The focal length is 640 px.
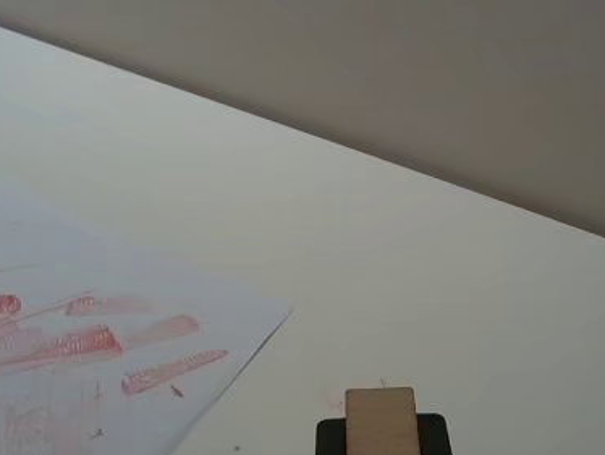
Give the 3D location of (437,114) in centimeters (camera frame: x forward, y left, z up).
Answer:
(39.0, -8.3, 6.9)

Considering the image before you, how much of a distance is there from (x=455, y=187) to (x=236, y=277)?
152mm

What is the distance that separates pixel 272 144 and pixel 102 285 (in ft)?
0.50

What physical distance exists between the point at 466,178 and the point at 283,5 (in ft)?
0.52

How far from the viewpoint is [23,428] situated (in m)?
0.23

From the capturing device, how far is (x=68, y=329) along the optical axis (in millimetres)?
265

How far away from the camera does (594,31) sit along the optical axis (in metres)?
0.33

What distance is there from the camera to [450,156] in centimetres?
39.8

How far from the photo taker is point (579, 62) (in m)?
0.34

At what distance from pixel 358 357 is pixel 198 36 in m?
0.28

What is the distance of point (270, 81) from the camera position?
1.432 ft

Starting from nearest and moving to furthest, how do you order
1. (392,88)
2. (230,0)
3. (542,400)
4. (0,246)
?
(542,400) → (0,246) → (392,88) → (230,0)

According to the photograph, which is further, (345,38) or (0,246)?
(345,38)

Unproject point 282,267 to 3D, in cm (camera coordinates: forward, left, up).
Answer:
(30.5, 0.9, -1.9)

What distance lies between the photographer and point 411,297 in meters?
0.29

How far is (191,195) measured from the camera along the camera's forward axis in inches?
13.79

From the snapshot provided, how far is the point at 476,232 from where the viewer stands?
0.34 metres

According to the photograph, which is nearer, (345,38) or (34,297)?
(34,297)

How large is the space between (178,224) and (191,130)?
10.1 cm

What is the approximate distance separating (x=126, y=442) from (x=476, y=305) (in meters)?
0.16

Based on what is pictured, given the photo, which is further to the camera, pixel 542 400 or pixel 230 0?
pixel 230 0

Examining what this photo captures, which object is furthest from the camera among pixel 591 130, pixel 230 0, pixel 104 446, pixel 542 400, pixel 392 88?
pixel 230 0

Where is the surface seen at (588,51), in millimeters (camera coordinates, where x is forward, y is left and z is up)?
(333, -153, 95)
